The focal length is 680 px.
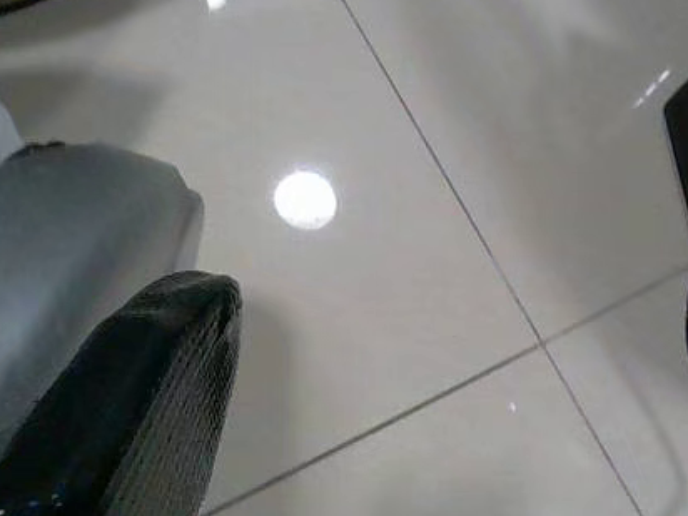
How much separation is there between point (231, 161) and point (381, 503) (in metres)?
0.371

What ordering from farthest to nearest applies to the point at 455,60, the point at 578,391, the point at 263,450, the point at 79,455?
the point at 455,60
the point at 578,391
the point at 263,450
the point at 79,455

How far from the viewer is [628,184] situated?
832mm

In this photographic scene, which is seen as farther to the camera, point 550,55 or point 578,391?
point 550,55

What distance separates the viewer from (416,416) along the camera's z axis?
0.652 meters

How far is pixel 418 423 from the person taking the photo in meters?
0.650

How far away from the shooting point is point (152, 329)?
77 mm

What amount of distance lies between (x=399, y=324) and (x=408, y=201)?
146mm

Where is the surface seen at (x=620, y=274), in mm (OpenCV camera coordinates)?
(324, 20, 775)

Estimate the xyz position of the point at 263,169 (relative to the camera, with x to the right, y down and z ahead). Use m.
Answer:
(-0.085, -0.094, 0.725)

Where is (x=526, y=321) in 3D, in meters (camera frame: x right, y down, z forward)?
(0.196, 0.068, 0.719)

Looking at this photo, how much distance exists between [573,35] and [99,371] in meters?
0.960

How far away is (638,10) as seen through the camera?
3.138ft

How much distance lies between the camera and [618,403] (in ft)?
2.302

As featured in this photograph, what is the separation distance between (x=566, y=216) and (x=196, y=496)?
0.764 meters

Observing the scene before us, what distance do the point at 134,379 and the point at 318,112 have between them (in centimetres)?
72.7

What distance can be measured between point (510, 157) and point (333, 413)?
38.0 centimetres

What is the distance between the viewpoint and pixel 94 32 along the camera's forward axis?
766 millimetres

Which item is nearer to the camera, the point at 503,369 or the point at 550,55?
the point at 503,369

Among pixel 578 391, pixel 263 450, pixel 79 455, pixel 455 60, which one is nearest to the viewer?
pixel 79 455

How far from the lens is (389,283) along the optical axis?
2.305 feet

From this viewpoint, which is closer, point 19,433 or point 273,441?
point 19,433

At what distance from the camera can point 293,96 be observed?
77.8 centimetres
